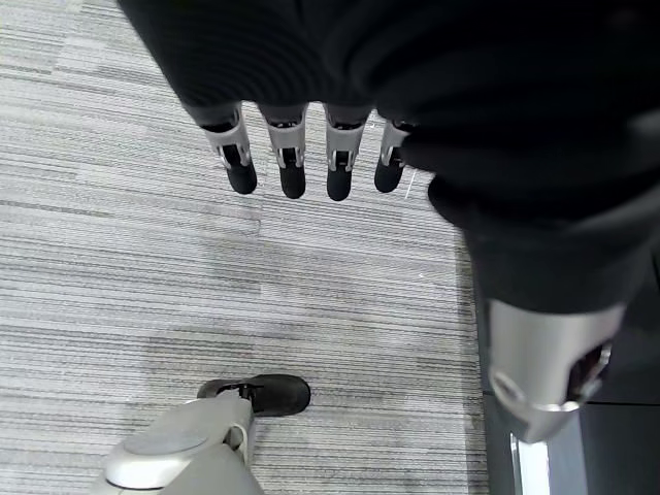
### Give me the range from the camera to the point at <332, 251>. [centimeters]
Roughly 65 centimeters from the viewpoint.

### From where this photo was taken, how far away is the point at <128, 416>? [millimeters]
Approximately 514 millimeters.

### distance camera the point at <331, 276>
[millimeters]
Around 635 millimeters.

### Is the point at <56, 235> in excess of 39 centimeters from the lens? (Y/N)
Y.

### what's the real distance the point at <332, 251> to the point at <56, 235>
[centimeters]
It's about 49 centimeters.

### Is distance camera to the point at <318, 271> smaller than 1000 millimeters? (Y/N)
Y.

